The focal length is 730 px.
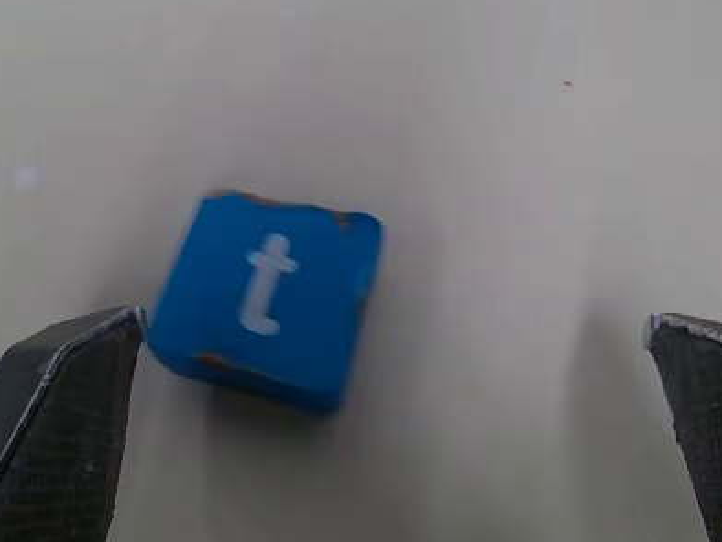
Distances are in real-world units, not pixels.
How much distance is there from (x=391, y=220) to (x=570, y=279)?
0.103 feet

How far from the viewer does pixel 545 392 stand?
4.52 inches

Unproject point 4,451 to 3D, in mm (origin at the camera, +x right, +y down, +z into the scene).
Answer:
(-31, 16, 59)

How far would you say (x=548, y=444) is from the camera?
11.0 centimetres

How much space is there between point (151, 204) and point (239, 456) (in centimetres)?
4.8

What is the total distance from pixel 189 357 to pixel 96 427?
2.1 centimetres

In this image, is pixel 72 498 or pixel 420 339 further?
pixel 420 339

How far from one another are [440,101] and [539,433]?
65 millimetres

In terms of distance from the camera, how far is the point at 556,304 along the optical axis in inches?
4.82

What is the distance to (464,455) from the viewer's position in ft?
0.355

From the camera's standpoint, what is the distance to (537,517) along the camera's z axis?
0.104m

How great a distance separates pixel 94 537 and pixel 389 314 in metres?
0.058

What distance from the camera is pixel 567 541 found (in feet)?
0.338

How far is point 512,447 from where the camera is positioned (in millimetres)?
110

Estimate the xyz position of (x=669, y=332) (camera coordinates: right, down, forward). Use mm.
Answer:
(41, 8, 101)

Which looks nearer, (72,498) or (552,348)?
(72,498)

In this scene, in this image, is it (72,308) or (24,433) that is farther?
(72,308)

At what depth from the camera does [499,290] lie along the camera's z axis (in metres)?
0.123

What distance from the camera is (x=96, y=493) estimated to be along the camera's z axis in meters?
0.078

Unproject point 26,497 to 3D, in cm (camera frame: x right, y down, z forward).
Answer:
(-3.0, 2.0, 6.1)
